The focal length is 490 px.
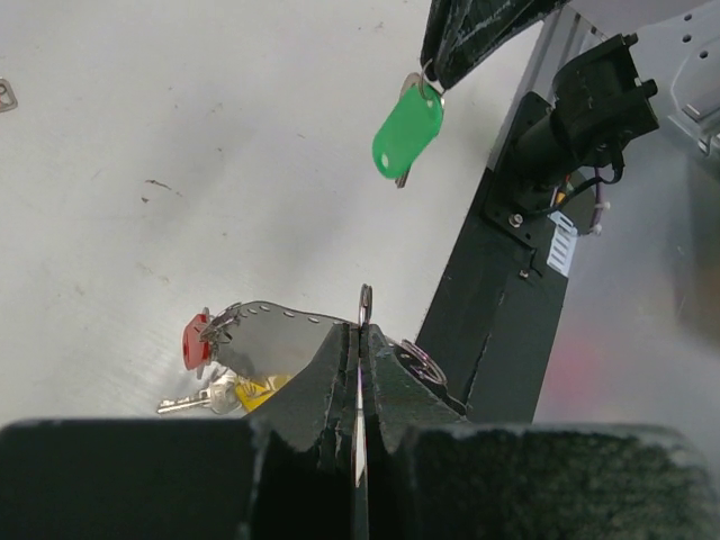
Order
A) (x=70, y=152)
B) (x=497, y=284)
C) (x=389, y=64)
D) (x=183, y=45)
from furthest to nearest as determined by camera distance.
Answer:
(x=389, y=64), (x=497, y=284), (x=183, y=45), (x=70, y=152)

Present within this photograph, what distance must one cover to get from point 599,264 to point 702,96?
1.161ft

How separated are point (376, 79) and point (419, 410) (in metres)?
0.443

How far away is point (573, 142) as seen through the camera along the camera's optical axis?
1.417ft

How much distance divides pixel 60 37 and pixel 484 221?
14.89 inches

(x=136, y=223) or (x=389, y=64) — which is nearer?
(x=136, y=223)

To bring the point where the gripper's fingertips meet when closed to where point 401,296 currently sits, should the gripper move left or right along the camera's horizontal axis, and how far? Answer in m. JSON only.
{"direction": "right", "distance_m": 0.034}

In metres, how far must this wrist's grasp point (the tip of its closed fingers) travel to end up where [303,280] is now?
0.229

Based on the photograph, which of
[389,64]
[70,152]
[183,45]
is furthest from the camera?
[389,64]

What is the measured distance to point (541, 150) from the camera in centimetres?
46.8

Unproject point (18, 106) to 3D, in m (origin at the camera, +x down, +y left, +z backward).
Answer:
(-0.112, 0.233, -0.333)

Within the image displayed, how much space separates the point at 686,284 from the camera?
56.9 cm

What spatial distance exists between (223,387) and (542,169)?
1.182ft

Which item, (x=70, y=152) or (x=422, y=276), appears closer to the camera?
(x=70, y=152)

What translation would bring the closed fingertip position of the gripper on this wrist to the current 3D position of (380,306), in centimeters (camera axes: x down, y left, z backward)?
(0.9, -1.7, -24.5)

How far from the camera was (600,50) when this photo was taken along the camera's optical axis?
1.337ft

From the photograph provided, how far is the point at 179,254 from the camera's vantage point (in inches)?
13.55

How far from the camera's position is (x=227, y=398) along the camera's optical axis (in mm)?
320

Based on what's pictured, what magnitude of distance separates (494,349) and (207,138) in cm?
29.5

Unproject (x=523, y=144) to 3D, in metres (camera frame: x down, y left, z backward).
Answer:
(-0.125, -0.164, -0.486)

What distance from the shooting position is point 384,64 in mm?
484

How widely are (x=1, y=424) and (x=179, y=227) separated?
158 millimetres

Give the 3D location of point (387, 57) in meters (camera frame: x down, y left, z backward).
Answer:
(-0.211, -0.028, -0.488)

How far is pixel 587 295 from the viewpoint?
49.7 cm

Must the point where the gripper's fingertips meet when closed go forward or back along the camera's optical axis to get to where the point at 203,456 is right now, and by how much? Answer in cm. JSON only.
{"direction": "back", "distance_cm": 11.7}

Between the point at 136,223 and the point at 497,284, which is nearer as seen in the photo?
the point at 136,223

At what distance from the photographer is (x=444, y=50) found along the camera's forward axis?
0.580ft
